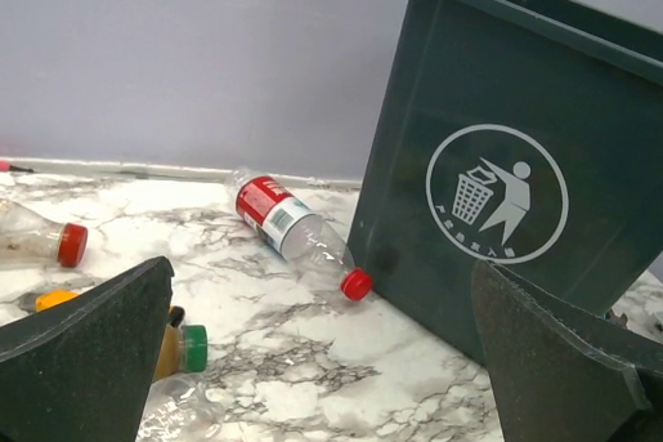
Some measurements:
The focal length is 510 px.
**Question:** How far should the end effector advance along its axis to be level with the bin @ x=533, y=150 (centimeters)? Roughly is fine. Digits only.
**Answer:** 22

